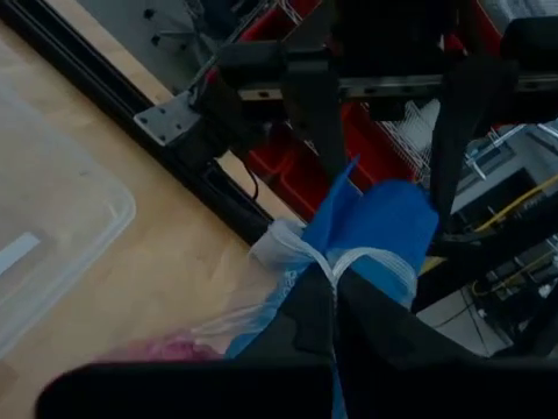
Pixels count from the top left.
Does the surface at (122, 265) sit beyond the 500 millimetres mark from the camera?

No

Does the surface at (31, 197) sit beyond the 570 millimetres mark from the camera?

No

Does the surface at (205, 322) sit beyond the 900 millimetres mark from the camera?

No

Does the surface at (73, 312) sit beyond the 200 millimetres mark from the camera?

Yes

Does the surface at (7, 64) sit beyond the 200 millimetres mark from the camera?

Yes

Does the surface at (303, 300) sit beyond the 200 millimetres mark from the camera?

No

